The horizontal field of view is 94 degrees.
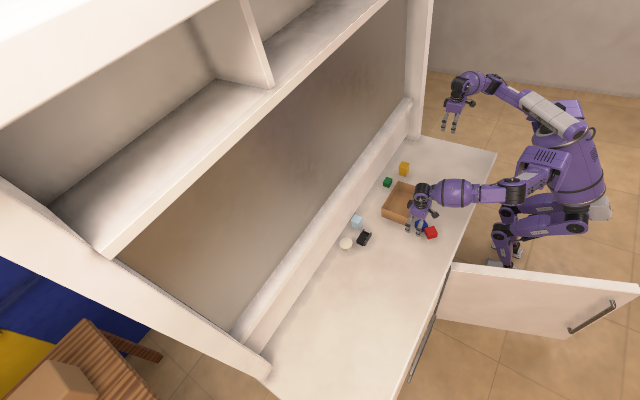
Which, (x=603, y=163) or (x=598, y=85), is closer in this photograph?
(x=603, y=163)

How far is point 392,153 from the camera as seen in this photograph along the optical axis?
72.66 inches

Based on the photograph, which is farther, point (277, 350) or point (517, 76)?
point (517, 76)

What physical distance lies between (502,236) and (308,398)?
1541 millimetres

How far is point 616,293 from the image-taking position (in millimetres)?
1313

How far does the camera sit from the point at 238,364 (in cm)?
103.8

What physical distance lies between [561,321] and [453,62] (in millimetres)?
3332

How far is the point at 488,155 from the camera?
180.9cm

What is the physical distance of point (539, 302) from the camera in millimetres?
1538

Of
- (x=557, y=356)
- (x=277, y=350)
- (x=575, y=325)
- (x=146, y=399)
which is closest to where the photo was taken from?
(x=277, y=350)

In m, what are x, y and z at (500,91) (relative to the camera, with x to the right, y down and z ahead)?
(0.999, -0.600, 1.655)

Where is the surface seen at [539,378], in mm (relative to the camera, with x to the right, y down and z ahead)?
(1344, 1093, 1831)

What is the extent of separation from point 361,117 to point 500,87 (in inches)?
34.16

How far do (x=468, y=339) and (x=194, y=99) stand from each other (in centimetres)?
219.4

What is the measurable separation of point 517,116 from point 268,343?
3438 mm

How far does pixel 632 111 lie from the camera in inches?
118.79

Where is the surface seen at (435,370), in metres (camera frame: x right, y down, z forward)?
(0.755, 1.114, 1.953)

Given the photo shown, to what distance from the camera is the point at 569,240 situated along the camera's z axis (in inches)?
91.46

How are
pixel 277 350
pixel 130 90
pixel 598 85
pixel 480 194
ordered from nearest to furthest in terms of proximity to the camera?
pixel 130 90, pixel 480 194, pixel 277 350, pixel 598 85

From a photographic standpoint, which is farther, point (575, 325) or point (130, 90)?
point (575, 325)

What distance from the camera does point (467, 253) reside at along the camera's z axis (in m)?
2.406

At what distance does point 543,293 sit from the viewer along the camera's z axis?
1.457m

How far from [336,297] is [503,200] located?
32.85 inches
